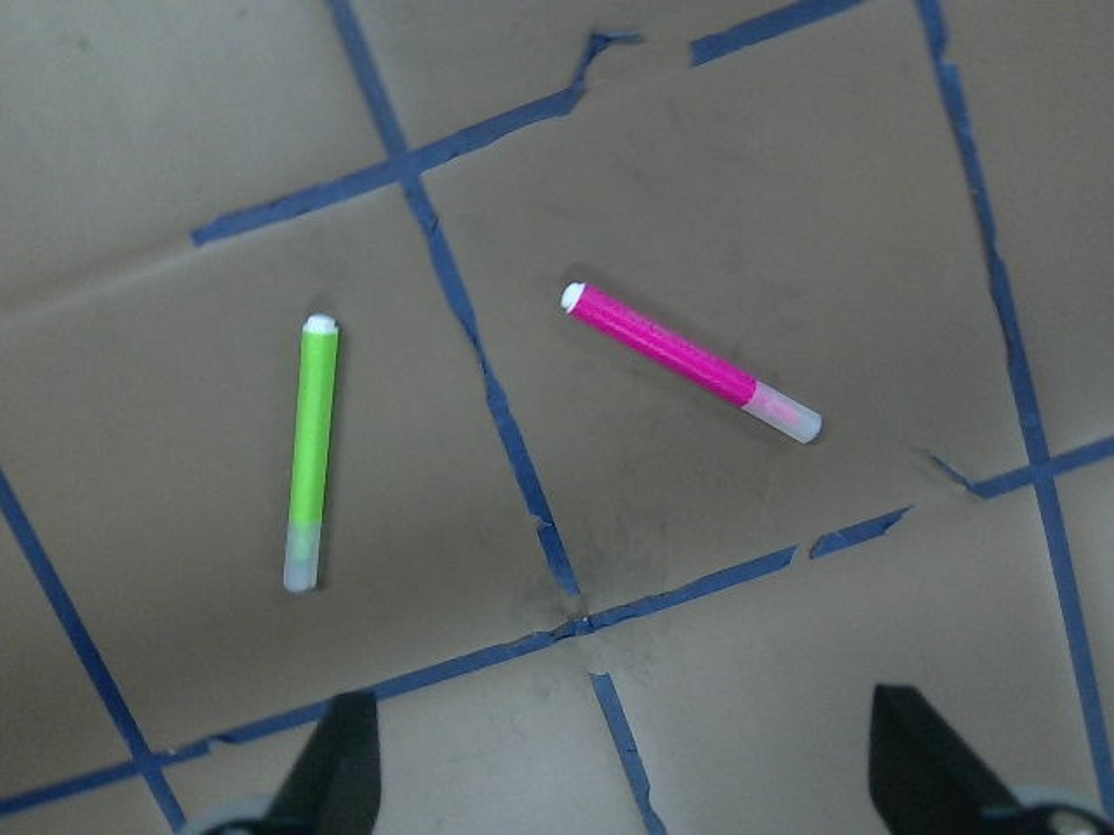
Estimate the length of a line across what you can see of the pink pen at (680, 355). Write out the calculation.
Actual size ~ 13.5 cm
Endpoints: (564, 291), (819, 432)
Size in the image = sqrt((819 - 564)**2 + (432 - 291)**2) = 291 px
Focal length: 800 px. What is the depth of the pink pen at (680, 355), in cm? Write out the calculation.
Depth = focal length * actual size / size in the image = 800 * 13.5 / 291 = 37.1 cm
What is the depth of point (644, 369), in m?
0.378
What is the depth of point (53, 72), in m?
0.344
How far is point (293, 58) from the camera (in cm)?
34.5
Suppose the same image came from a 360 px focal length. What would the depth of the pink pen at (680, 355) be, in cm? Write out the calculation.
Depth = focal length * actual size / size in the image = 360 * 13.5 / 291 = 16.7 cm
